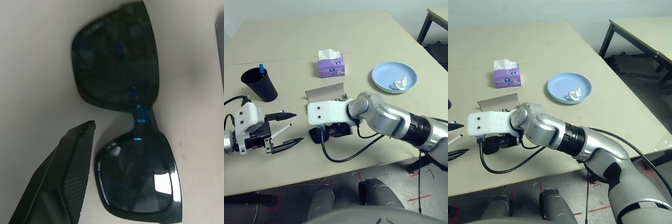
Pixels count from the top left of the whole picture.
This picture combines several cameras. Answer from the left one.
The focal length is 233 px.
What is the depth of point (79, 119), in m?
0.159
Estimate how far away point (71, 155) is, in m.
0.097
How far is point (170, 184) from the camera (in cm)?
15.7
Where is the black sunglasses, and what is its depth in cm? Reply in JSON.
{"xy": [128, 109], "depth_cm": 15.6}
